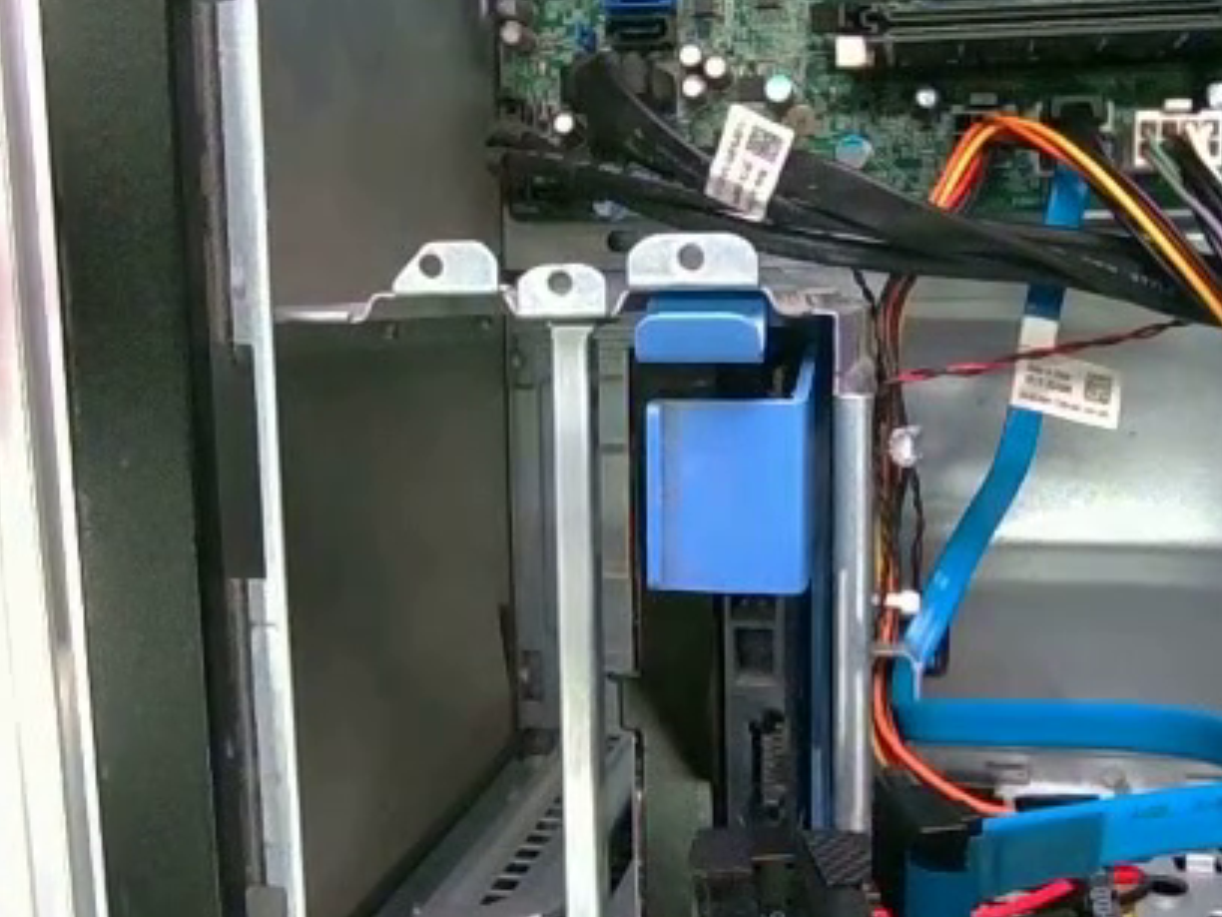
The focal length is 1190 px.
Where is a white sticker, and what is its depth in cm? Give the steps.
Position in the image: (750, 157)
Opposite edges: (730, 205), (764, 118)
Size in pixels = sqrt((764 - 730)^2 + (205 - 118)^2) = 93 px
Real size ≈ 1.8 cm
Distance = focal length * real size / size in pixels = 1190 * 1.8 / 93 = 23.0 cm
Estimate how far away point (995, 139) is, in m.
0.253
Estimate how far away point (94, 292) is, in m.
0.154
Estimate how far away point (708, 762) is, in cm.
16.9
